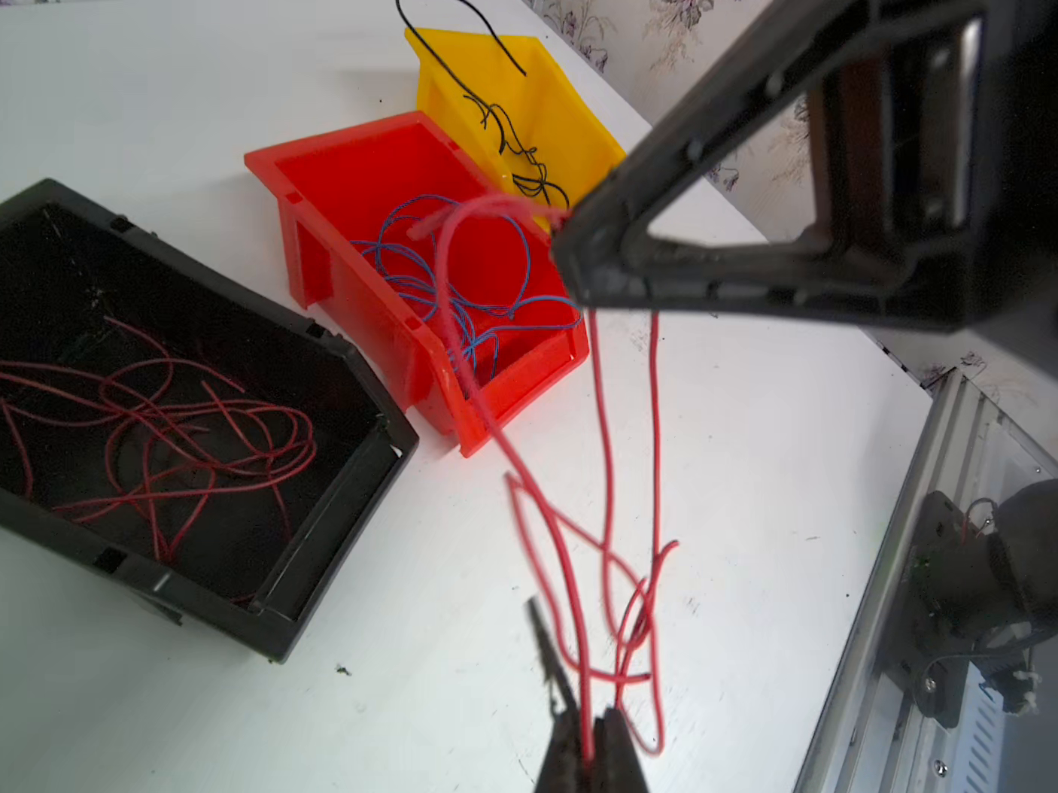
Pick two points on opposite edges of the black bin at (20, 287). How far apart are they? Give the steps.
Physical size ≈ 12.2 cm
Edge pixels: (48, 547), (199, 264)
Size in pixels = √((199 − 48)² + (547 − 264)²) = 321 px
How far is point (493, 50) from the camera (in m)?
0.405
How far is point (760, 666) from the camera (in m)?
0.341
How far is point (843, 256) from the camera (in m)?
0.110
